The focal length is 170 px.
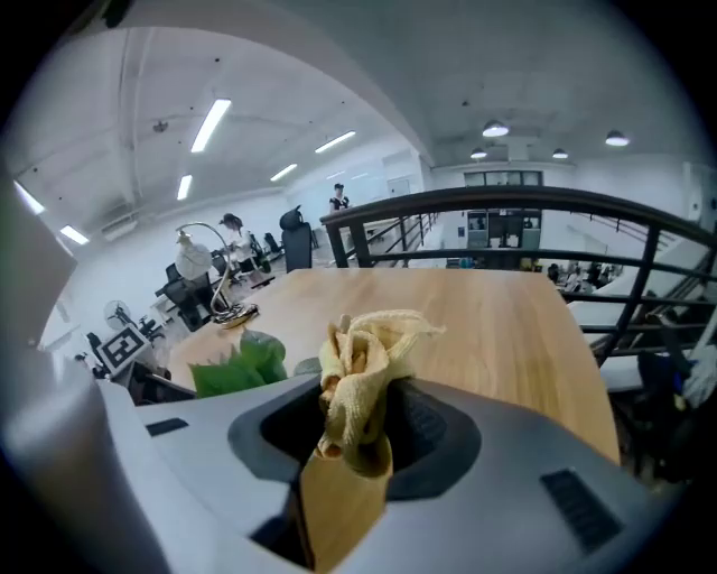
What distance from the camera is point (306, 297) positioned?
2.030 feet

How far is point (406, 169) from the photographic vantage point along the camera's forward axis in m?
3.912

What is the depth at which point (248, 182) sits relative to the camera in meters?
4.414

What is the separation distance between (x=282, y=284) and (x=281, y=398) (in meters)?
0.836

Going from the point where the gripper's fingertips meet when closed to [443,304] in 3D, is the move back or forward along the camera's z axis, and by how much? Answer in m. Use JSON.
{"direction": "forward", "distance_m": 0.288}

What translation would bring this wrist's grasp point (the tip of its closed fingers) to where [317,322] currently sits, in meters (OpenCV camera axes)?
(-0.102, 0.032, 0.350)

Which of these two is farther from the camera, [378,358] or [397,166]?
[397,166]

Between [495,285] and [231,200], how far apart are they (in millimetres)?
6397

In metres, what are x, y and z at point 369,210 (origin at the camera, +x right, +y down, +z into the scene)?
(0.049, -0.338, 0.664)

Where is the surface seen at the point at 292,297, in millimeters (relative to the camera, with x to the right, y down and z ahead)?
(-255, 24, 649)

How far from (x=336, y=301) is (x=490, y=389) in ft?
1.473

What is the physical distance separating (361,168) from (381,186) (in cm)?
79.9

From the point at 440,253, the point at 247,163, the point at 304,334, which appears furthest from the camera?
the point at 247,163

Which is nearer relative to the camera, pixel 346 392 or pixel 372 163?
pixel 346 392

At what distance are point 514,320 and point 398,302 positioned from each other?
0.282 meters

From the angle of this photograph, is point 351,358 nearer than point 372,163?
Yes

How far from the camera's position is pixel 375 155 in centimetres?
395.0

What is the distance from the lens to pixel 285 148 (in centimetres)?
379.1

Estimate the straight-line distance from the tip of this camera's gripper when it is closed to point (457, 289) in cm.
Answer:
43.6

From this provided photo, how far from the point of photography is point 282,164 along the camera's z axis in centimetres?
445.2

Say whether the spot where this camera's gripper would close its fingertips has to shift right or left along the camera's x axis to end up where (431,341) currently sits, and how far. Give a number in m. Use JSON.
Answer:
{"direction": "right", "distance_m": 0.151}

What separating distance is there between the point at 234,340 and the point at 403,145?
528.6 centimetres

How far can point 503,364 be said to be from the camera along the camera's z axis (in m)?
0.214

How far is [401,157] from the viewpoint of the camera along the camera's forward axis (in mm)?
3779

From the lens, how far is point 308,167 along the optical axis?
4684 millimetres

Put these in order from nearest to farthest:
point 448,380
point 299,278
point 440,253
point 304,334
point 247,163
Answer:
point 448,380 → point 304,334 → point 440,253 → point 299,278 → point 247,163

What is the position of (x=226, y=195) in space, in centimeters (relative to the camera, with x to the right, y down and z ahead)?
(-399.6, -294.7, 403.9)
